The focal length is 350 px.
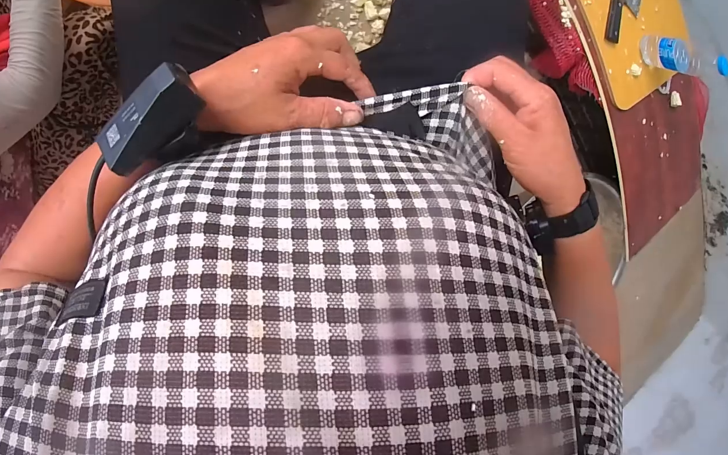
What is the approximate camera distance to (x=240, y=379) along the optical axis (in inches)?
4.52

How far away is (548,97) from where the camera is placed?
227 millimetres

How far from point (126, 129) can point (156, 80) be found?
0.032m

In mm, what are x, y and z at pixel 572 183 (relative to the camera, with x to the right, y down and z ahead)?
(163, -33, 236)

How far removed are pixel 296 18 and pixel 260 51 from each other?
584 millimetres

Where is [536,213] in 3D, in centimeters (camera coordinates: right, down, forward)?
(14.4, -1.1, 26.8)

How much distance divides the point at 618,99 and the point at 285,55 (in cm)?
67.5

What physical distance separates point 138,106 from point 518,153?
252 mm

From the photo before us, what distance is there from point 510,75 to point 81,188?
1.056 feet

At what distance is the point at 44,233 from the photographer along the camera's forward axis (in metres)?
0.178

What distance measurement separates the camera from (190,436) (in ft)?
0.316

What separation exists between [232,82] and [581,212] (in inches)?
10.69

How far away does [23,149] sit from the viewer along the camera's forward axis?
0.962 ft

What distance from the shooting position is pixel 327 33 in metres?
0.251

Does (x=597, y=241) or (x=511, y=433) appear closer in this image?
(x=511, y=433)

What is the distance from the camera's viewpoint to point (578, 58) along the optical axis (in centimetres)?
52.5

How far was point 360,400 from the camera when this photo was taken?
0.121 meters

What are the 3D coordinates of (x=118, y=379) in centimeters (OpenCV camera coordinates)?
(-9.2, 6.1, 10.3)

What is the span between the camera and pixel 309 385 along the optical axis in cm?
12.0
